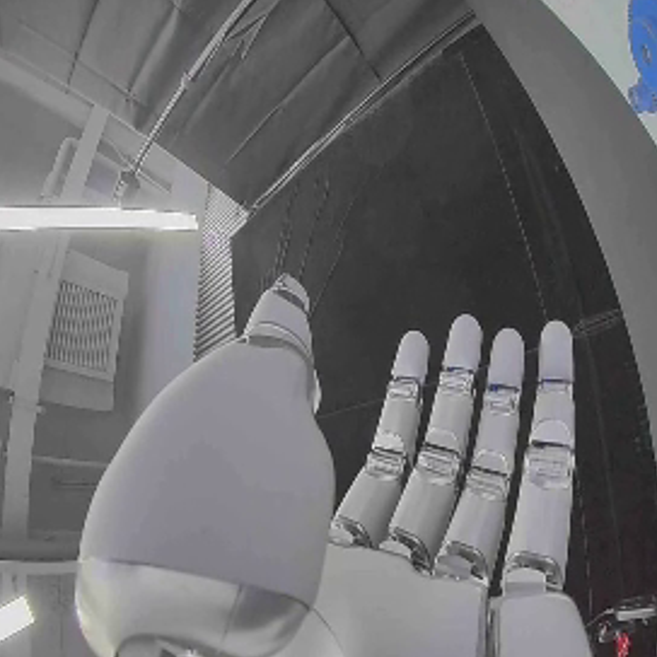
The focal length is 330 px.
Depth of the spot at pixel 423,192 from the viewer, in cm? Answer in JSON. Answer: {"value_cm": 94.5}
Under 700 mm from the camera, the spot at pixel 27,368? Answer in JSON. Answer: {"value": false}
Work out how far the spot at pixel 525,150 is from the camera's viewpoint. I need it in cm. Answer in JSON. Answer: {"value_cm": 72.9}
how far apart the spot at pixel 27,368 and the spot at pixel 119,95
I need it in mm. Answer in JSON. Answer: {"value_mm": 1569}
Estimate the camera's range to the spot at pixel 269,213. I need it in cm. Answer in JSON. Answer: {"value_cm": 150.9}
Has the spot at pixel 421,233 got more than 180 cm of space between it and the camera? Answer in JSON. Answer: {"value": false}
